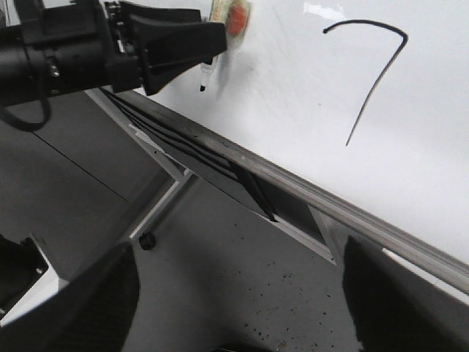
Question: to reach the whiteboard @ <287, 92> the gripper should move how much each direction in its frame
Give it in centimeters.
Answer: 4.4 centimetres right, 2.5 centimetres up, 20.3 centimetres forward

